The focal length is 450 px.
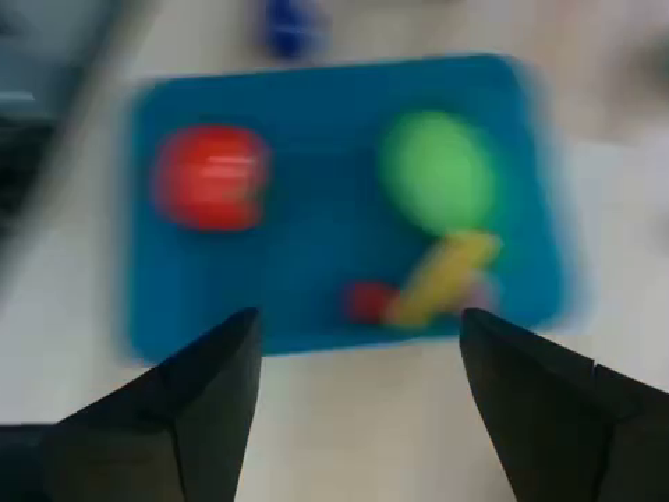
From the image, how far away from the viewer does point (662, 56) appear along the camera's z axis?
285 mm

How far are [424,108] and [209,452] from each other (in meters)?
0.21

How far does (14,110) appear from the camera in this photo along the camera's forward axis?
234 millimetres

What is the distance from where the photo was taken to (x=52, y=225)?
0.25m

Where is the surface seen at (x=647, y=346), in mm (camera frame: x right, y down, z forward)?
(168, 51, 244)

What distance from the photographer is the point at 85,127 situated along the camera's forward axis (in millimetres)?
268

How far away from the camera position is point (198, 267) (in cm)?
24.9

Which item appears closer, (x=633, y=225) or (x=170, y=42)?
(x=633, y=225)

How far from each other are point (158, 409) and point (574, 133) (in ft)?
0.94

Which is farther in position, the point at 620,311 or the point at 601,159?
the point at 601,159

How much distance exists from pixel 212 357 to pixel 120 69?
0.26 m

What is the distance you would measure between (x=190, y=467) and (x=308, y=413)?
7.07 inches

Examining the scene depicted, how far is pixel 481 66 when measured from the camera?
0.694ft

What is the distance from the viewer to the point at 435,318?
22.5 centimetres

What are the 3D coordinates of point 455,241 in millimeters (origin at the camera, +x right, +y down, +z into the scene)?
(59, -4, 223)

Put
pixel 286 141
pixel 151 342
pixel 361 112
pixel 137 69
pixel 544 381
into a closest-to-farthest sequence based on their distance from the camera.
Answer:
pixel 544 381, pixel 151 342, pixel 361 112, pixel 286 141, pixel 137 69

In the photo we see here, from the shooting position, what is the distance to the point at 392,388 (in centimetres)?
23.7

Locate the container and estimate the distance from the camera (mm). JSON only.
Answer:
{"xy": [304, 279], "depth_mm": 248}
